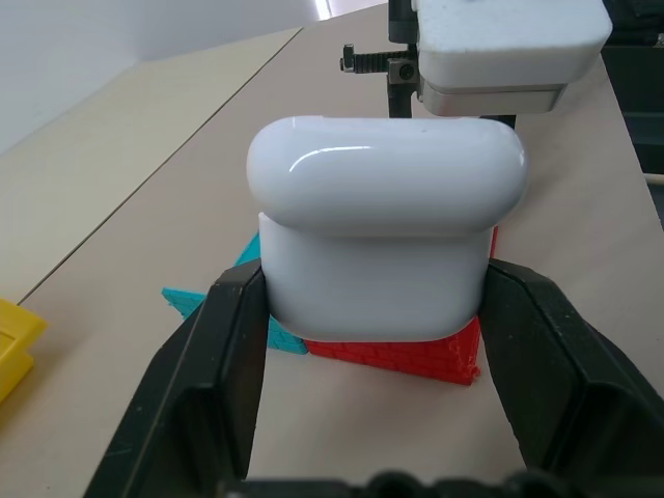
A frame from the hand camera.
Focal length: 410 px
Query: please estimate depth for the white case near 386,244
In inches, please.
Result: 3.2in
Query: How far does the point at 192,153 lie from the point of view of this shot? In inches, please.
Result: 15.6in
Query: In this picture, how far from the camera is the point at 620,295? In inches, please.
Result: 6.3in
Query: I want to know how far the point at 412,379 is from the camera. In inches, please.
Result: 6.3in
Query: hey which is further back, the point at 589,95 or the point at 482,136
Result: the point at 589,95
